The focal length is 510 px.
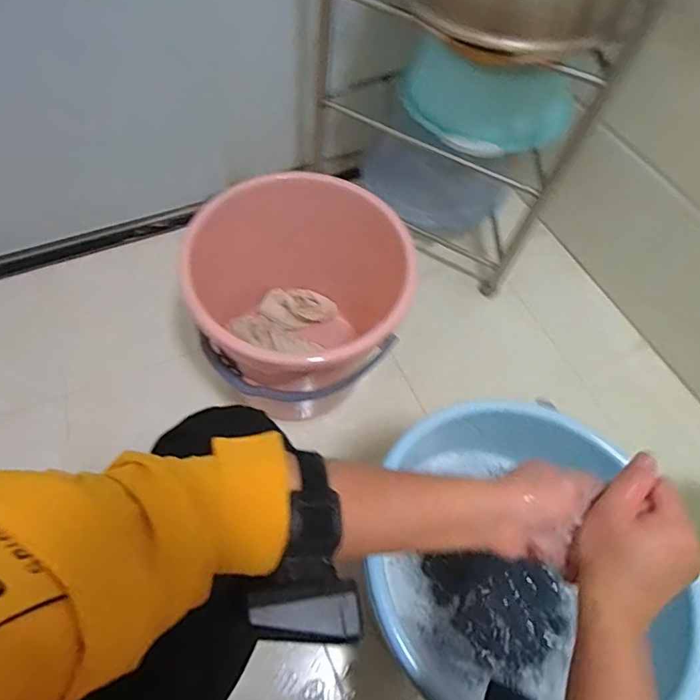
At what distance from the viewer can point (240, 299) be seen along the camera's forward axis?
0.87m

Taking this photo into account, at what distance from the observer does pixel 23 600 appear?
0.20 metres

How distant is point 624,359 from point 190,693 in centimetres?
93.8

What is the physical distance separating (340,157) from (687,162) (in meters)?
0.65

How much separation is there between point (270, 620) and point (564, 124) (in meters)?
0.81

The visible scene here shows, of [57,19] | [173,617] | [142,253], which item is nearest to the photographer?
[173,617]

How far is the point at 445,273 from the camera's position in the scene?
1.10 meters

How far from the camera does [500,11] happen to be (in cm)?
64.6

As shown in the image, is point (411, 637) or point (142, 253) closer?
point (411, 637)

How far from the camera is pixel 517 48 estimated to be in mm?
656

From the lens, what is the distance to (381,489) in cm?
37.2

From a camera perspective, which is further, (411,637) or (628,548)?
(411,637)

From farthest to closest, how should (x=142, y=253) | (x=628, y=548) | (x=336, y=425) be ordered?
(x=142, y=253) > (x=336, y=425) > (x=628, y=548)

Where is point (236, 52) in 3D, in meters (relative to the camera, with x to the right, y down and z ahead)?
(-0.215, -0.564, 0.890)

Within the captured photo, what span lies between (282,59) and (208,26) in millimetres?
197

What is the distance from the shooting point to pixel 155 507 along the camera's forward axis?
27.7cm

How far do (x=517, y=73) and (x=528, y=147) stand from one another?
16.3 cm

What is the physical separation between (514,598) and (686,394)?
567mm

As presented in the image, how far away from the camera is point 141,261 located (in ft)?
3.24

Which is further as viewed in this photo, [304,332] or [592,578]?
[304,332]

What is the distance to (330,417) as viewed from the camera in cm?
93.8

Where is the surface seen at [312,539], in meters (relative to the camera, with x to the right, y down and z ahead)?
(-0.025, 0.114, 0.332)

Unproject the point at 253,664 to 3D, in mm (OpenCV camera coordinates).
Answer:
(-136, 418, 738)
